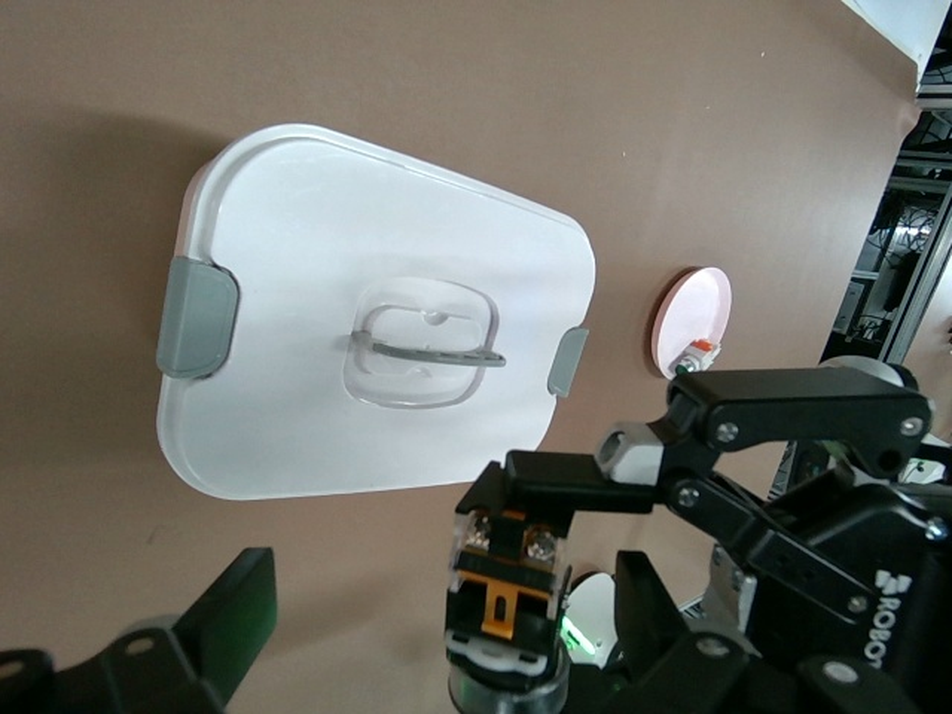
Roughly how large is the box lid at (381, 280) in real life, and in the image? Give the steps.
Physical size ≈ 23.7 cm
Edge pixels: (341, 492), (405, 154)
Size in pixels = √((405 - 341)² + (492 - 154)²) = 344 px
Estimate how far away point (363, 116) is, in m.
0.485
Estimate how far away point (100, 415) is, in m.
0.443
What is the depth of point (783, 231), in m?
0.999
